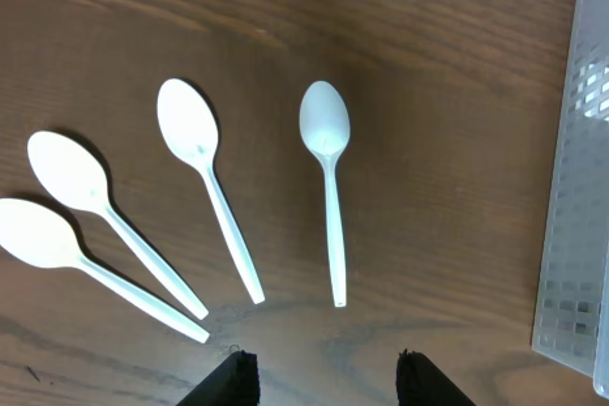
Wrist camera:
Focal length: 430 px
distance left right from fingers to the white handle seen at (141, 298)? Tell me briefly. Should be 0.126 m left.
My fingers vs the white plastic spoon seen at (68, 170): how far apart, left to right? Tell me briefly. Approximately 0.177 m left.
Ignoring left-right and up-down, how far ahead of the fingers along the tool axis is the white plastic spoon seen at (68, 170)? Tell me briefly. That'd be 0.209 m.
